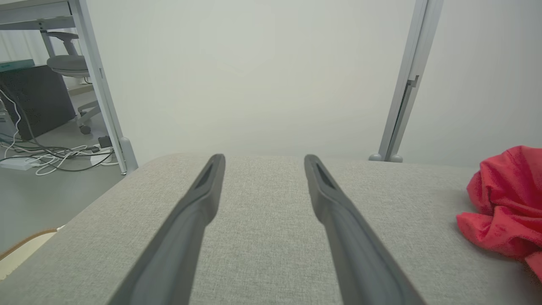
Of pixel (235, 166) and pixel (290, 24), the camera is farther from pixel (290, 24).
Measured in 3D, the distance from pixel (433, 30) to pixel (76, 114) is 2617 millimeters.
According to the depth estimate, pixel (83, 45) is 718 millimeters from the camera.
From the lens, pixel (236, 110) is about 731 millimeters away.
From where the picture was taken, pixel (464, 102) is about 605 millimeters away.
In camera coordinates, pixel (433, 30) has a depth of 539 millimeters.
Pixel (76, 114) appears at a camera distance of 1888 millimeters.
